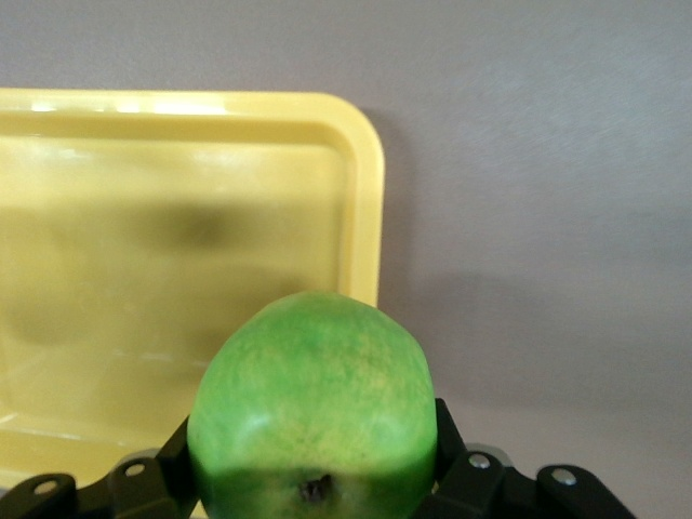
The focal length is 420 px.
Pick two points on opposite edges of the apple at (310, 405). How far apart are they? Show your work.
True span ~ 7.4 cm
Endpoints: (194, 405), (434, 405)
Span in pixels = 434 - 194 = 240 px
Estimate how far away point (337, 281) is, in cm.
24.9
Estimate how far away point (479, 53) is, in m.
0.22
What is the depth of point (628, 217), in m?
0.22
